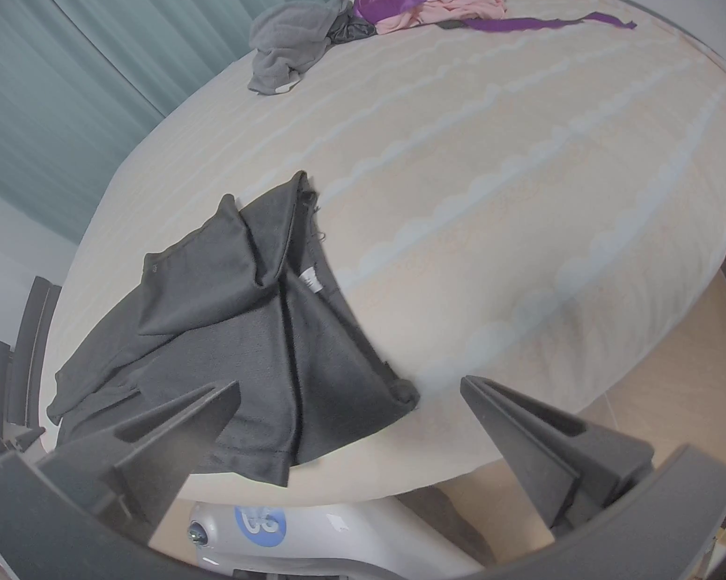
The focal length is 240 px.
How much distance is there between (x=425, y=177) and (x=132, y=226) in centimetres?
52.4

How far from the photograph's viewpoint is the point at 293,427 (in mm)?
122

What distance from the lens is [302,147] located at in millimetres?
221

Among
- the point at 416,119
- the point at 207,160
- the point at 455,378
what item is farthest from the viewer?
the point at 207,160

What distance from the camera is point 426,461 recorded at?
10.7 cm

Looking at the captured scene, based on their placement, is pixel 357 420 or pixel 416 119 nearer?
pixel 357 420

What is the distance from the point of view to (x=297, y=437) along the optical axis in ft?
0.400

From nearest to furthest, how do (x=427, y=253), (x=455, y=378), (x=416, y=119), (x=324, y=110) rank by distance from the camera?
(x=455, y=378)
(x=427, y=253)
(x=416, y=119)
(x=324, y=110)

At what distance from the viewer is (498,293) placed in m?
0.117

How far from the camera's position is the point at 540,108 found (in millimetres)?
144

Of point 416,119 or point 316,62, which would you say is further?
point 316,62

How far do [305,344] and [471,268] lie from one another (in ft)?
0.337

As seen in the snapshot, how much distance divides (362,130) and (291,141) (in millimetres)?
88

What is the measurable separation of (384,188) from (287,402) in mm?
154

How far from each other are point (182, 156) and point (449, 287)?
0.537m

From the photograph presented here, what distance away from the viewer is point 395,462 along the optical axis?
111mm

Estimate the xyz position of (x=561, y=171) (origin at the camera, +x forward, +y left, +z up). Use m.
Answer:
(0.123, -0.133, 0.073)

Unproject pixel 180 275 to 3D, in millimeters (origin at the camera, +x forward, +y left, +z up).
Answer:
(182, 163, 9)

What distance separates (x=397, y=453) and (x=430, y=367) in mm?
47

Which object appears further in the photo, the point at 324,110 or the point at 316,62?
the point at 316,62

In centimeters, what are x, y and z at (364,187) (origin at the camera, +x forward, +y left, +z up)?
(17.3, -0.2, 7.7)

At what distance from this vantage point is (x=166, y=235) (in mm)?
261

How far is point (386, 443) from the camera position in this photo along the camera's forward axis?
115 millimetres
